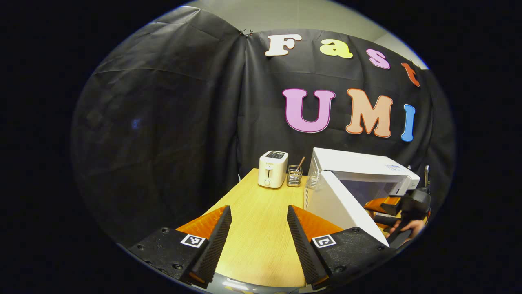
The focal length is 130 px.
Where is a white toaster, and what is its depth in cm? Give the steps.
Location: (270, 177)
Endpoints: (258, 167), (286, 170)
Apparent size = √((286 − 258)² + (170 − 167)²) = 28 px
Actual size ≈ 13.1 cm
Distance = focal length × actual size / apparent size = 130 × 13.1 / 28 = 60.8 cm
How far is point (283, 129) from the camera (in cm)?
78.3
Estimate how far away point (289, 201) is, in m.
0.507
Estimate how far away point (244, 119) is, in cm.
81.5
